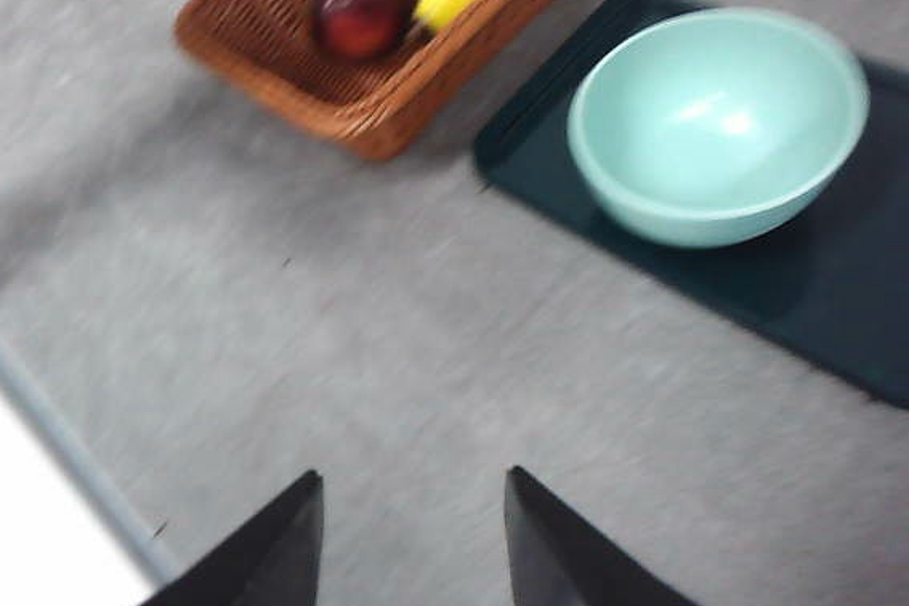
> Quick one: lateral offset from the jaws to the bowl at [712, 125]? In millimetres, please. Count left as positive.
-159
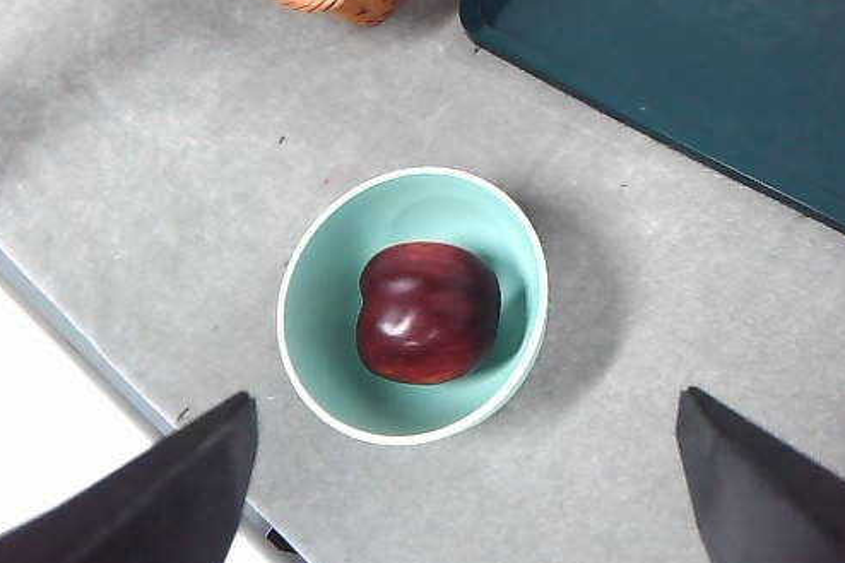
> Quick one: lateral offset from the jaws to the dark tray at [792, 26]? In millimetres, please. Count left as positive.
-157
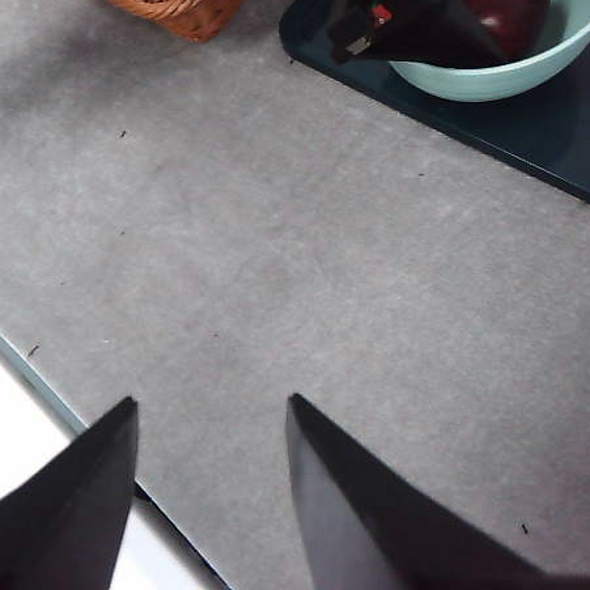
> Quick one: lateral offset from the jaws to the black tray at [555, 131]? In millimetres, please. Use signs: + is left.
-179
